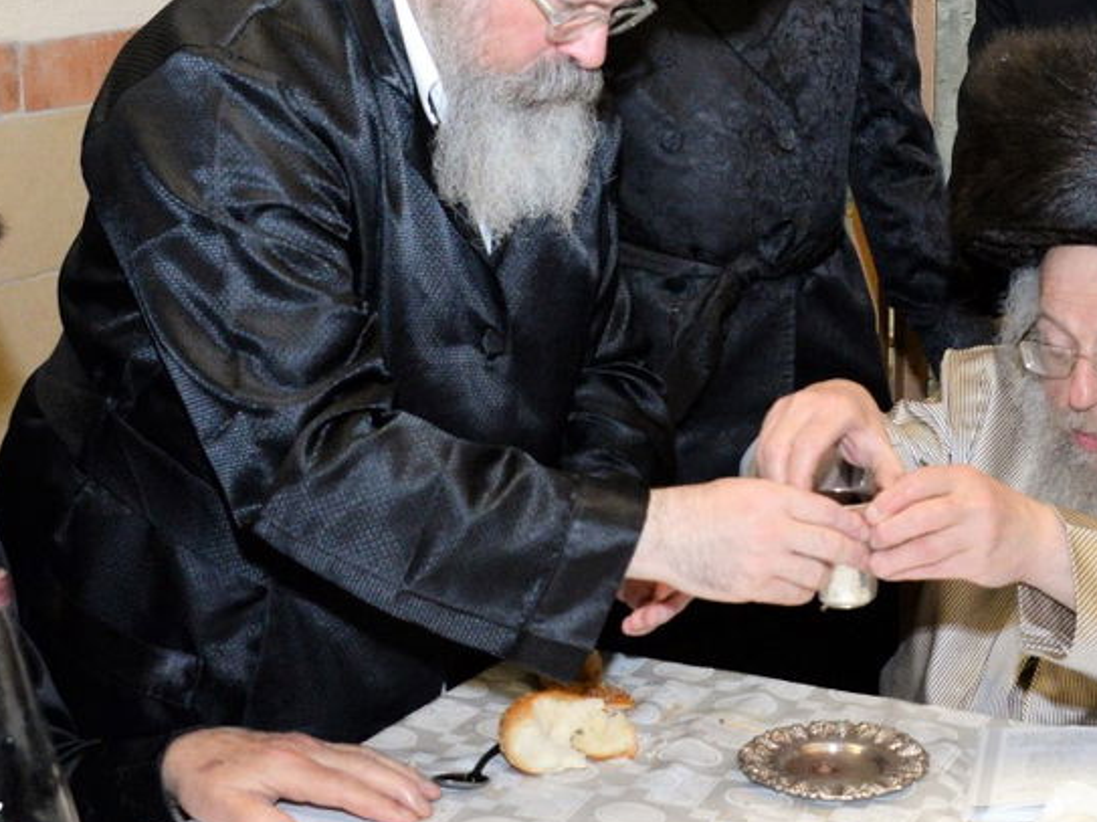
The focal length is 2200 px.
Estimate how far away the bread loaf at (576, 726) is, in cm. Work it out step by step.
Endpoints: (496, 741), (630, 716)
Actual span: about 10.4 cm
Span in the image = sqrt((630 - 496)^2 + (741 - 716)^2) = 136 px
Distance from the camera = focal length * actual span / span in the image = 2200 * 10.4 / 136 = 168.2 cm
